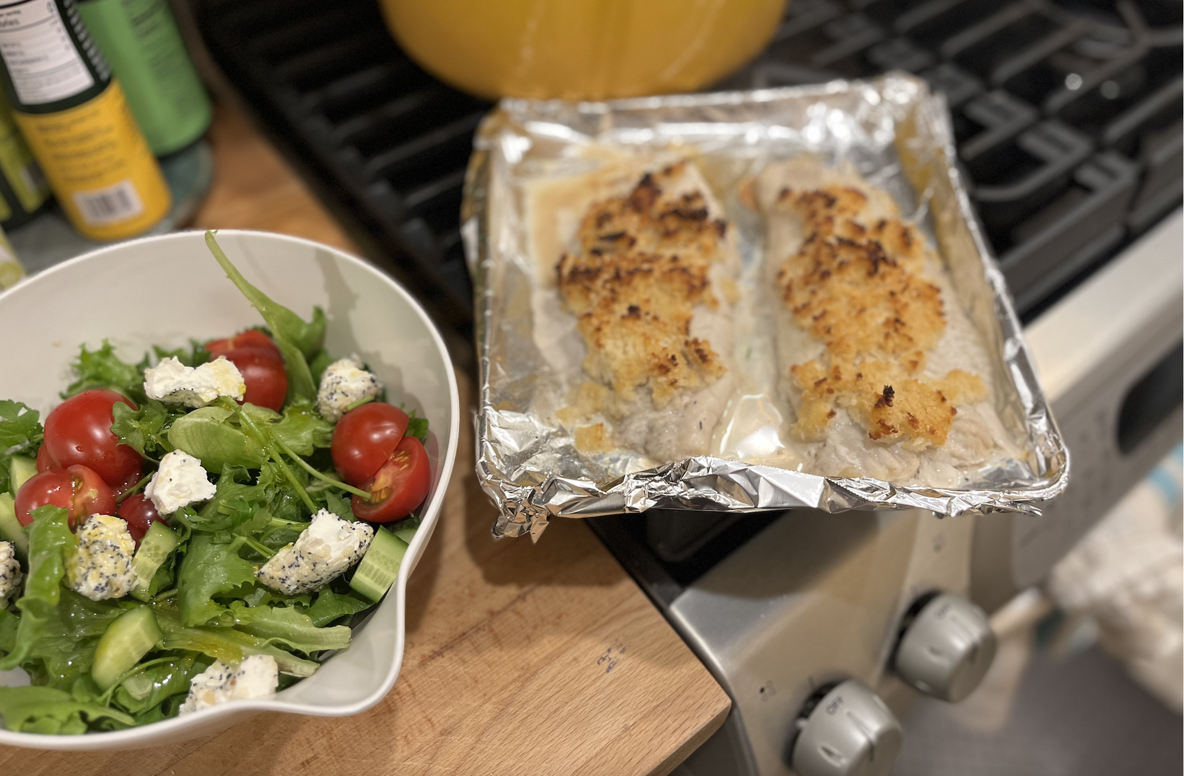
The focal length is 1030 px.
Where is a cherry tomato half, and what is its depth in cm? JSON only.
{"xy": [65, 493], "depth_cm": 32.0}
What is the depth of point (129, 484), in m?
0.35
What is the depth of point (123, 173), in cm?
45.1
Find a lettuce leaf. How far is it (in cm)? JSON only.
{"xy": [282, 328], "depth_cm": 37.2}
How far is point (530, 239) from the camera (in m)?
0.45
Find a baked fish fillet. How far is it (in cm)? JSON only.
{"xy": [872, 335], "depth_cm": 38.9}
